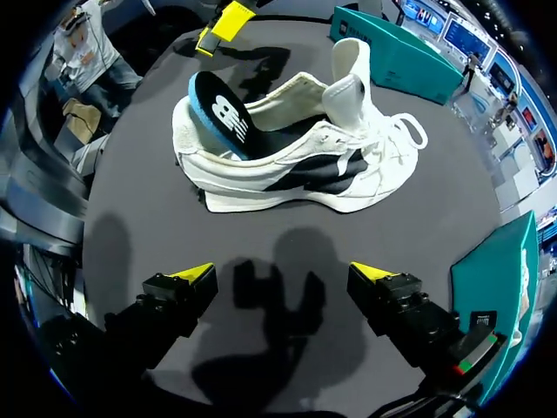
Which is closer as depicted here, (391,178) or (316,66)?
(391,178)

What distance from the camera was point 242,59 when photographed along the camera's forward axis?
346mm

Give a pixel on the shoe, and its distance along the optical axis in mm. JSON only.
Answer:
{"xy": [286, 165], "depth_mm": 134}

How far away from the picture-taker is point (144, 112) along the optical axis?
0.891ft

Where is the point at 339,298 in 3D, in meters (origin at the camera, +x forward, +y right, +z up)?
(0.177, 0.064, -0.108)

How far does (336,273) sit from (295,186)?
0.107m

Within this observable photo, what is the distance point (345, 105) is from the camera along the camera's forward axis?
0.338ft

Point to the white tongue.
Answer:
[349, 74]

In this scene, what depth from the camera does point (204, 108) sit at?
0.095 m

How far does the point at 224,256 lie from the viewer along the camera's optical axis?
0.189 m

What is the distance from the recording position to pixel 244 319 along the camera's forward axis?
0.165m

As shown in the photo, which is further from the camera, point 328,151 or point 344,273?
point 344,273

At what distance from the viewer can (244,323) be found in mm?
163

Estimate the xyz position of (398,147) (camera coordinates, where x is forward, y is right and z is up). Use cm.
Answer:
(17.3, 13.1, 6.0)

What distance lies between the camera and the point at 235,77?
1.021 feet

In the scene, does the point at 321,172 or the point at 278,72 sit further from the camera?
the point at 278,72

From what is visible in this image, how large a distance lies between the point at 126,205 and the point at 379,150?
334mm

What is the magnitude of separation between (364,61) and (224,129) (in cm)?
10.0

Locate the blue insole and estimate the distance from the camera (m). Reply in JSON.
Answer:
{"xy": [222, 112], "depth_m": 0.113}

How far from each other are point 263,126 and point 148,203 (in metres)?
0.184
